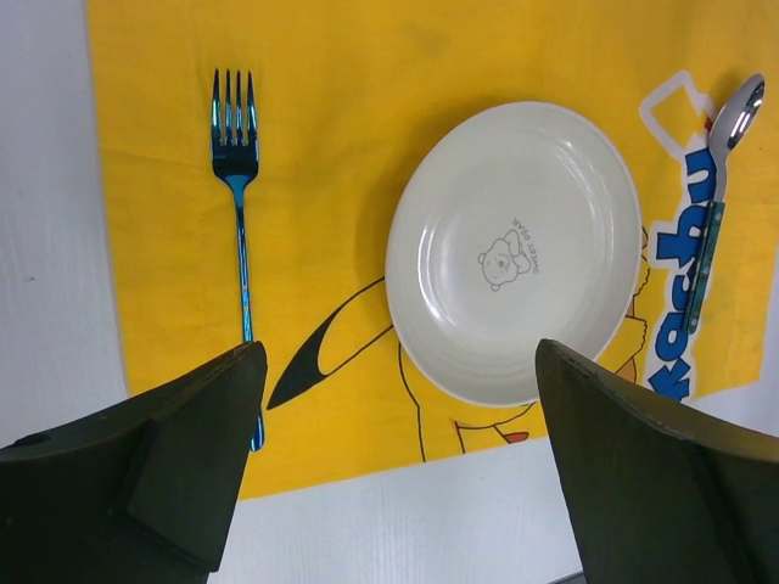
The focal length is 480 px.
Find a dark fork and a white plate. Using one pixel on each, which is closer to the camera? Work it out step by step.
Dark fork: pixel (234, 155), depth ~ 25.3 cm
White plate: pixel (515, 246), depth ~ 32.9 cm
Comparison: 25.3 < 32.9
Closer to the camera: dark fork
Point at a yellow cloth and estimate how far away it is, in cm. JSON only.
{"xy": [363, 84], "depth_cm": 27.1}
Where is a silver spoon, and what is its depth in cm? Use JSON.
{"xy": [734, 121], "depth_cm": 37.0}
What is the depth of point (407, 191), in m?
0.276
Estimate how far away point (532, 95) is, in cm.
31.3
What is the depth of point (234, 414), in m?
0.123
